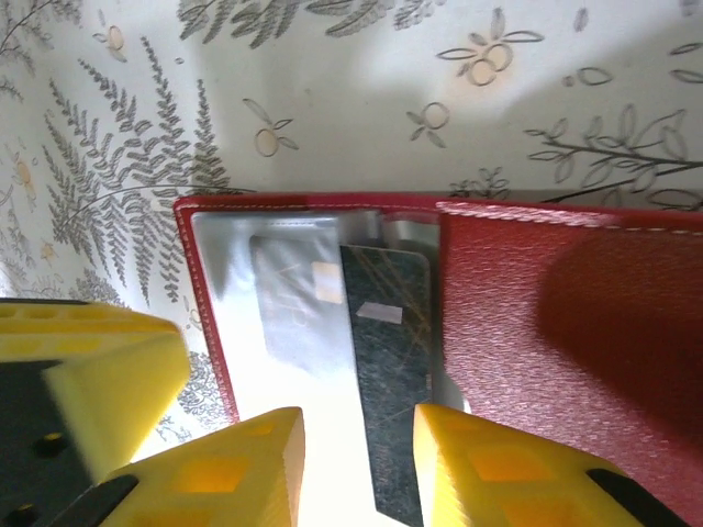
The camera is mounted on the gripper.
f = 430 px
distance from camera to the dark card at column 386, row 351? That's 11.2 cm.
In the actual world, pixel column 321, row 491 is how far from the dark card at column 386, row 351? About 8.5 cm, straight-line.
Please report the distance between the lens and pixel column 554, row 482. Close to 6.0 cm.
